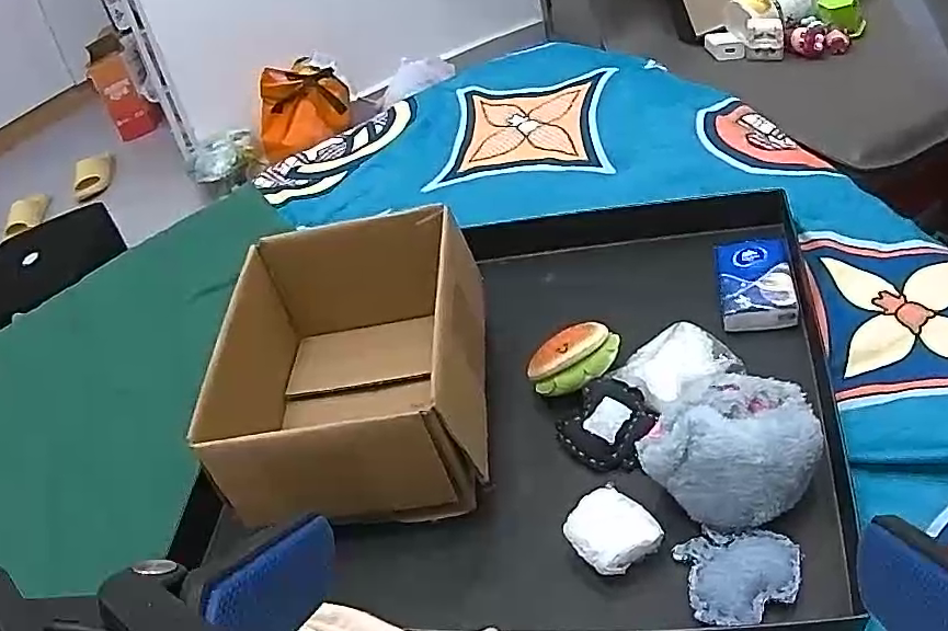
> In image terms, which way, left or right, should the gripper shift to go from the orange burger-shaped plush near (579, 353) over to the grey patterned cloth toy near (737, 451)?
Right.
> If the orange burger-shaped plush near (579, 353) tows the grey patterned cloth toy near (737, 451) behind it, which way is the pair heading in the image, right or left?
Left.
